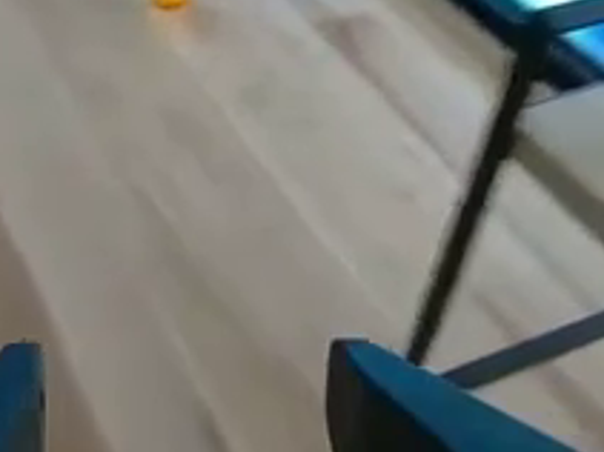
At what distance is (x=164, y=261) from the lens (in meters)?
0.418

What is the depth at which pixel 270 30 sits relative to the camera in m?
0.562

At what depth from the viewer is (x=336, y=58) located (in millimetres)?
551

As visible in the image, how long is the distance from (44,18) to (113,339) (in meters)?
0.246

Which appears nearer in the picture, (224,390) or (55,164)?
(224,390)

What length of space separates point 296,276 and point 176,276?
54 mm

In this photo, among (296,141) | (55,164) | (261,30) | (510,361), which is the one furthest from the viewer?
(261,30)

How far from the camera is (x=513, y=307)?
432mm

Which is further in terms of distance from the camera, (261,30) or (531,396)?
(261,30)

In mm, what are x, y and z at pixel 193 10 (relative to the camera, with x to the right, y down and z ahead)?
(-68, -132, 566)

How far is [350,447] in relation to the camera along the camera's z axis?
101 millimetres

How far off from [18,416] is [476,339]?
35.0cm

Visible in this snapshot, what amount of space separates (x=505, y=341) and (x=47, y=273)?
0.653 feet

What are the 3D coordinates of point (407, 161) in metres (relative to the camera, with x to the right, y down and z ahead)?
(0.051, -0.033, 0.492)

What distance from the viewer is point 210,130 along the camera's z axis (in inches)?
19.24

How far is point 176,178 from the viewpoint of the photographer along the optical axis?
1.502 ft

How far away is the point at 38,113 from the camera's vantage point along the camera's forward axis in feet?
1.568

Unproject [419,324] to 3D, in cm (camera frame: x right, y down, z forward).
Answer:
(4.0, 3.6, 35.0)

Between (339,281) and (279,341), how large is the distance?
4.6 cm

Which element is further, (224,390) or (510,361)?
(510,361)

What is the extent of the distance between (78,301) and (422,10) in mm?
312

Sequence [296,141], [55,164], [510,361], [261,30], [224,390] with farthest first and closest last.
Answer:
[261,30]
[296,141]
[55,164]
[510,361]
[224,390]

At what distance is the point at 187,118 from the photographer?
0.492 m
